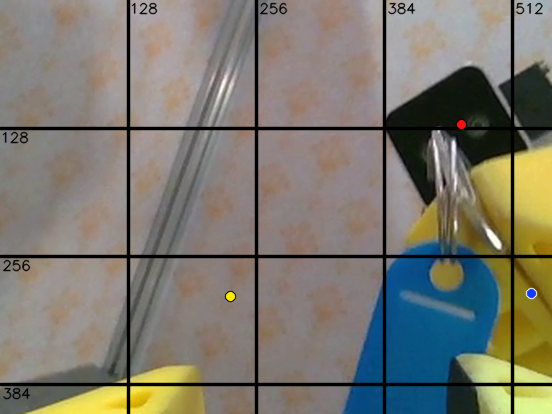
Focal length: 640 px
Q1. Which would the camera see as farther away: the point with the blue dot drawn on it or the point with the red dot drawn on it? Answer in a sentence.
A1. Seen from the camera, of the point with the blue dot drawn on it and the point with the red dot drawn on it the further one is the point with the red dot drawn on it.

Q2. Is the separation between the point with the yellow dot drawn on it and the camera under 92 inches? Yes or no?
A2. Yes

